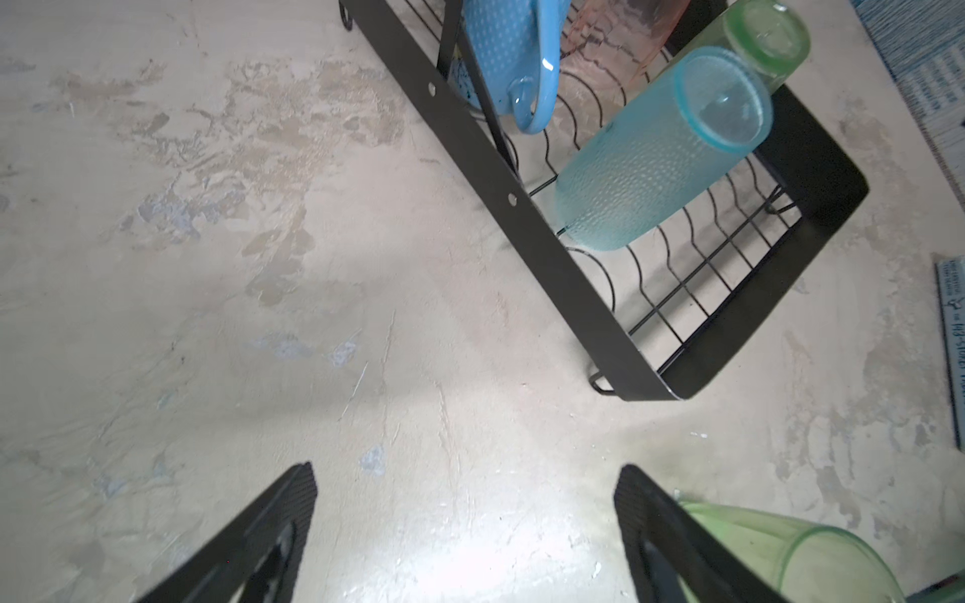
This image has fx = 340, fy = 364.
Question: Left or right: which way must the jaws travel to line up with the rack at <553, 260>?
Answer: Right

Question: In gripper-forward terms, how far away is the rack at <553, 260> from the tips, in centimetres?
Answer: 14.4 cm

